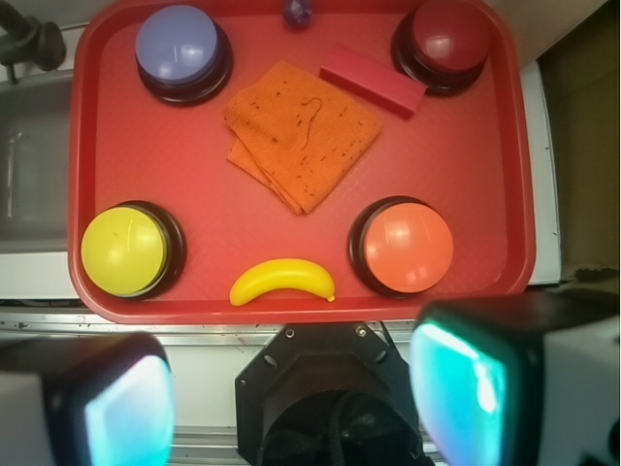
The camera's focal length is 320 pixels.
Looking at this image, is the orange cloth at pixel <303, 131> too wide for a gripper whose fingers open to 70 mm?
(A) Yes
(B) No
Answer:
(A)
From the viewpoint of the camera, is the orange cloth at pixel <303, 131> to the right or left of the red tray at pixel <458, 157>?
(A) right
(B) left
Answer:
(B)
